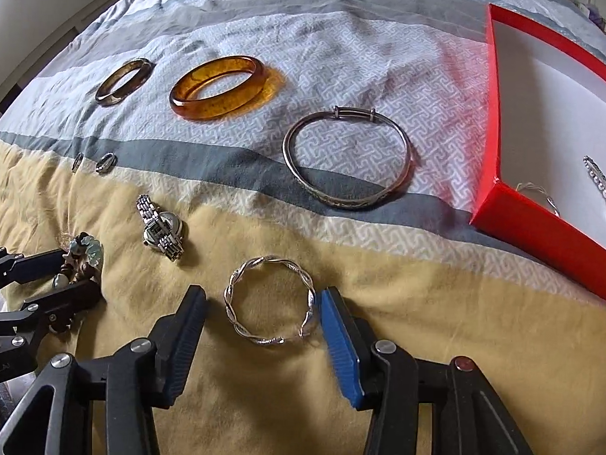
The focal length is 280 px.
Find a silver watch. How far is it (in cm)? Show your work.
Location: (163, 226)
Endpoints: (146, 245), (169, 211)
Span in the image = sqrt((169 - 146)^2 + (245 - 211)^2) = 41 px
Actual span: about 2.2 cm
Distance = focal length * actual span / span in the image = 280 * 2.2 / 41 = 15.0 cm
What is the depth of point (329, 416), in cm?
8.5
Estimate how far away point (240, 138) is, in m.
0.159
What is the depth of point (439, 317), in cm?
9.0
